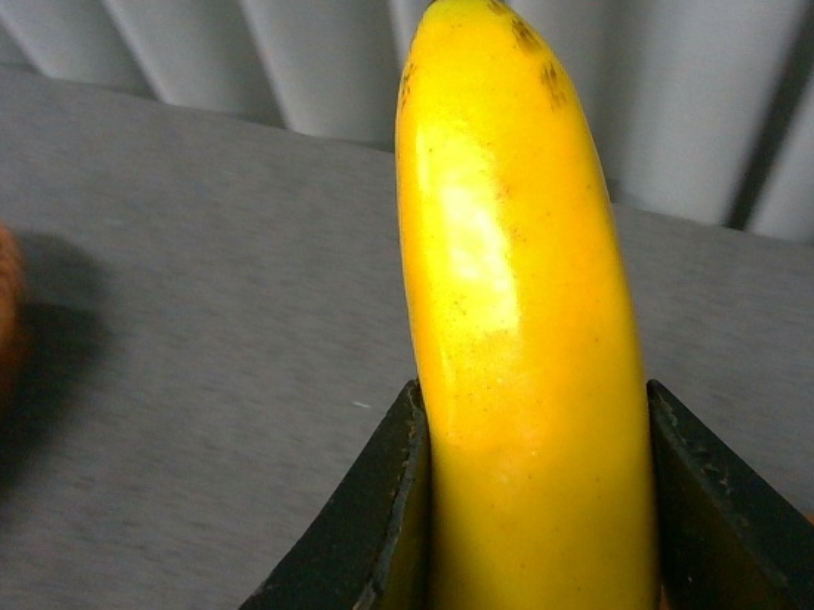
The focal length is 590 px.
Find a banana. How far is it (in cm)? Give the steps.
Position in the image: (524, 335)
Edge pixels: (408, 307), (627, 290)
Apparent span = sqrt((627 - 408)^2 + (307 - 290)^2) = 220 px
Physical span: about 3.1 cm
Depth = focal length * physical span / apparent span = 590 * 3.1 / 220 = 8.3 cm
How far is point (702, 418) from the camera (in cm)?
30.2
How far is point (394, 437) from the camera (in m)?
0.082
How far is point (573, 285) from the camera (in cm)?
7.9
